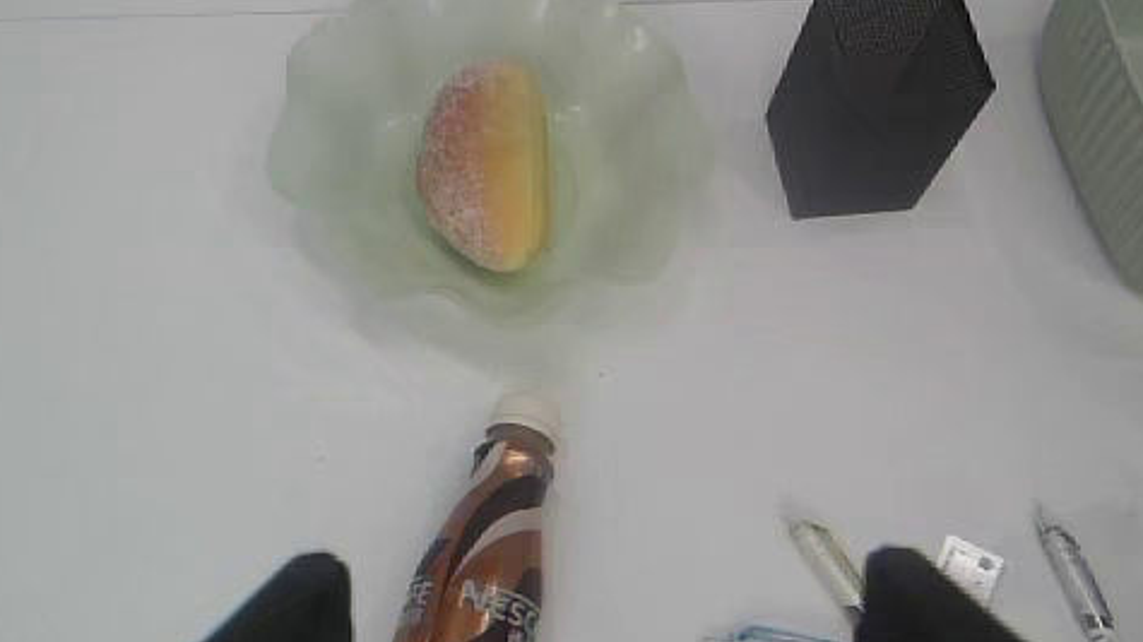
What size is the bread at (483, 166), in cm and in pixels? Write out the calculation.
True size ≈ 10.5 cm
Edges: (483, 63), (483, 268)
Apparent size = 268 - 63 = 205 px
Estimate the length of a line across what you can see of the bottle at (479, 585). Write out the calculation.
True size ≈ 5.3 cm
Edges: (417, 570), (541, 600)
Apparent size = √((541 - 417)² + (600 - 570)²) = 128 px
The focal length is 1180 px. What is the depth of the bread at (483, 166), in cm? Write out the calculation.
Depth = focal length × true size / apparent size = 1180 × 10.5 / 205 = 60.4 cm
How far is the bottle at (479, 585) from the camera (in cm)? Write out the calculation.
Depth = focal length × true size / apparent size = 1180 × 5.3 / 128 = 48.9 cm
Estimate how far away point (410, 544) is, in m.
0.543
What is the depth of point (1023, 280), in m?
0.646
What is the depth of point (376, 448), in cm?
56.2
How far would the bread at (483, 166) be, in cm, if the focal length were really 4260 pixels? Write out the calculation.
Depth = focal length × true size / apparent size = 4260 × 10.5 / 205 = 218.2 cm
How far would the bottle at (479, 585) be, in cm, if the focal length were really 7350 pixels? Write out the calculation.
Depth = focal length × true size / apparent size = 7350 × 5.3 / 128 = 304.3 cm
